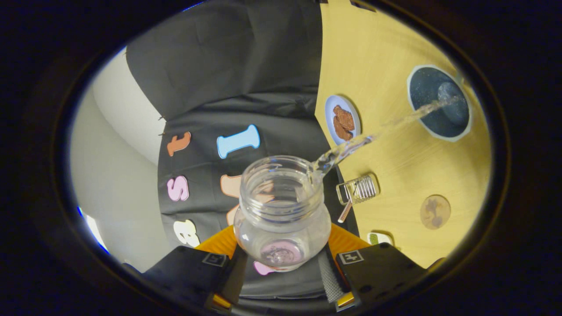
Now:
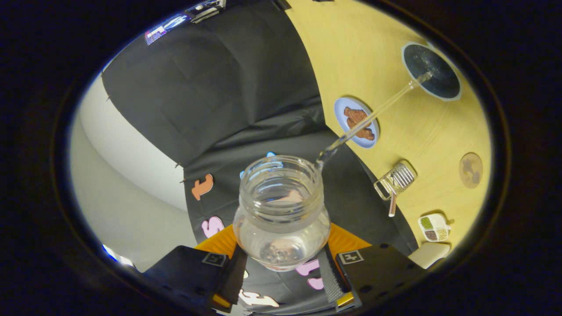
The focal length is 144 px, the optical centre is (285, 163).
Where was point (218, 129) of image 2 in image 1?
[211, 92]
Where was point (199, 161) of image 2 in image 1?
[182, 117]
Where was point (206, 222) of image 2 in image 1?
[172, 180]
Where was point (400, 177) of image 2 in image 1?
[362, 188]
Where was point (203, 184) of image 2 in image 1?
[180, 141]
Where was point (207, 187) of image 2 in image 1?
[183, 144]
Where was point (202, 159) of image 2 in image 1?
[186, 116]
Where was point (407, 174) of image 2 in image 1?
[370, 188]
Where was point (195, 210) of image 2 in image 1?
[165, 165]
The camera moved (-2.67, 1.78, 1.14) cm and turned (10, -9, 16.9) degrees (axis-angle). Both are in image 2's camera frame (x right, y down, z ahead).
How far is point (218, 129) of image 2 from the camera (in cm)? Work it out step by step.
Same point in image 1: (211, 92)
Lens distortion: too large to triangulate
Estimated depth ≈ 102.2 cm
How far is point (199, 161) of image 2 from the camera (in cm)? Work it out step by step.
Same point in image 1: (182, 117)
Lens distortion: too large to triangulate
Estimated depth ≈ 122.4 cm
